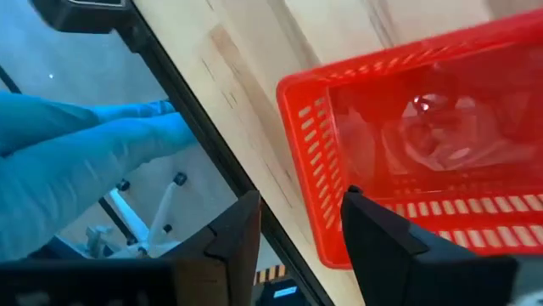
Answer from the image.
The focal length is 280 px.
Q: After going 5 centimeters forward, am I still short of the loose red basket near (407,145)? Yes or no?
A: yes
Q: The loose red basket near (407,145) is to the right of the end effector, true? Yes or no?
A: yes
